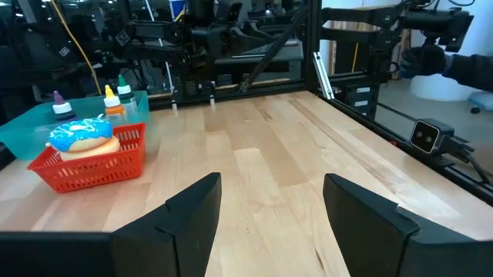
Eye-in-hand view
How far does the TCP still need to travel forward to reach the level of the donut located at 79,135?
Roughly 9.5 in.
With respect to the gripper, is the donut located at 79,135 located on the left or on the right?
Hmm, left.
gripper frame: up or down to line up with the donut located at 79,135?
It's down.
